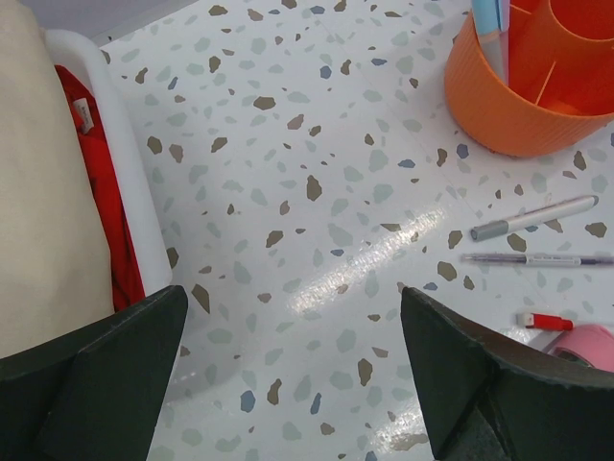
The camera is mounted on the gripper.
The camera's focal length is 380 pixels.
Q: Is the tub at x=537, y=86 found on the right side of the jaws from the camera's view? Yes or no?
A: yes
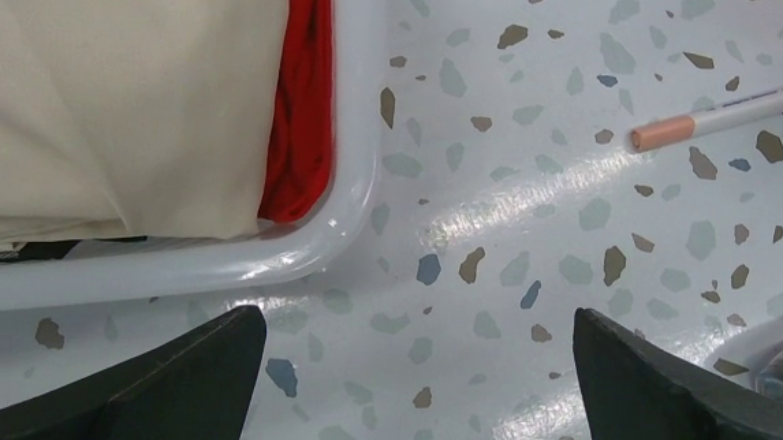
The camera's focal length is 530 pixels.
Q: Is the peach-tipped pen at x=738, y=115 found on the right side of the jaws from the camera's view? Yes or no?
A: yes
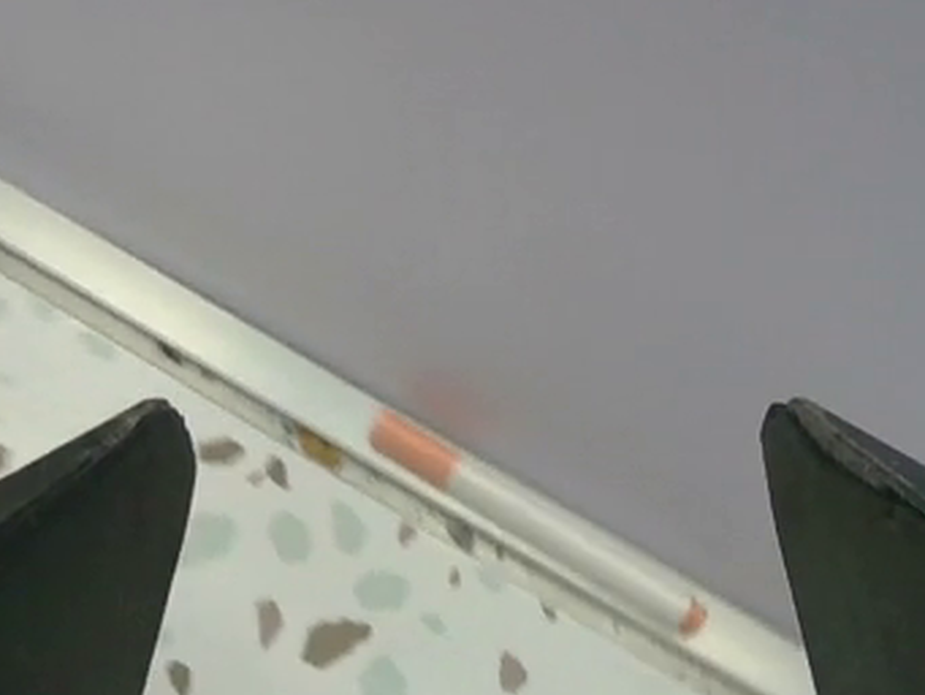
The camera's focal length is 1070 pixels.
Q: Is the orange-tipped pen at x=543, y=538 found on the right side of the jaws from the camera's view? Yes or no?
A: yes
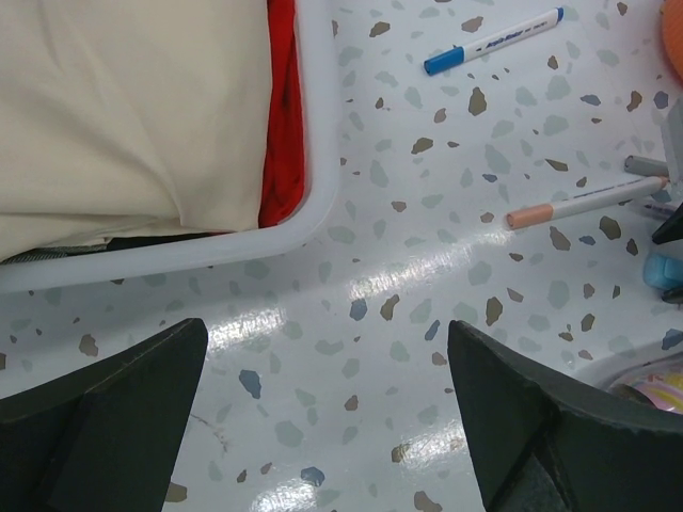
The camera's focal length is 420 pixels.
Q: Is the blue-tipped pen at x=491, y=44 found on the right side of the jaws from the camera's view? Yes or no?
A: yes
